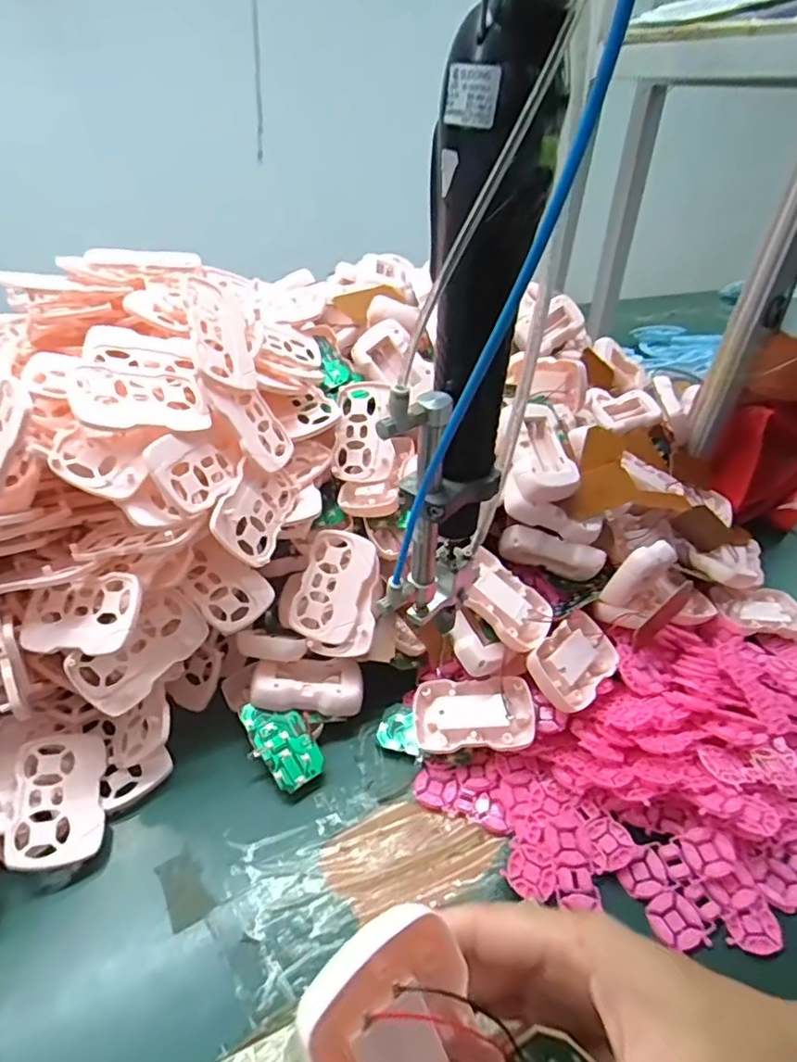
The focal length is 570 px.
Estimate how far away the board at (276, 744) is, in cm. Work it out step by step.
Edge pixels: (247, 704), (291, 796)
Real size ~ 7.6 cm
Size in pixels = sqrt((291 - 247)**2 + (796 - 704)**2) = 102 px
Depth = focal length * real size / size in pixels = 570 * 7.6 / 102 = 42.5 cm
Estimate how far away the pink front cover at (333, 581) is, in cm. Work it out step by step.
Edge pixels: (352, 533), (315, 642)
Real size ~ 9.2 cm
Size in pixels = sqrt((352 - 315)**2 + (642 - 533)**2) = 115 px
Depth = focal length * real size / size in pixels = 570 * 9.2 / 115 = 45.6 cm
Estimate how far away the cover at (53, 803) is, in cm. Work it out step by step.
Edge pixels: (53, 733), (53, 870)
Real size ~ 9.1 cm
Size in pixels = 870 - 733 = 137 px
Depth = focal length * real size / size in pixels = 570 * 9.1 / 137 = 37.9 cm
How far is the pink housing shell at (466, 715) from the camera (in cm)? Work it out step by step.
Edge pixels: (413, 718), (535, 712)
Real size ~ 9.1 cm
Size in pixels = sqrt((535 - 413)**2 + (718 - 712)**2) = 122 px
Depth = focal length * real size / size in pixels = 570 * 9.1 / 122 = 42.5 cm
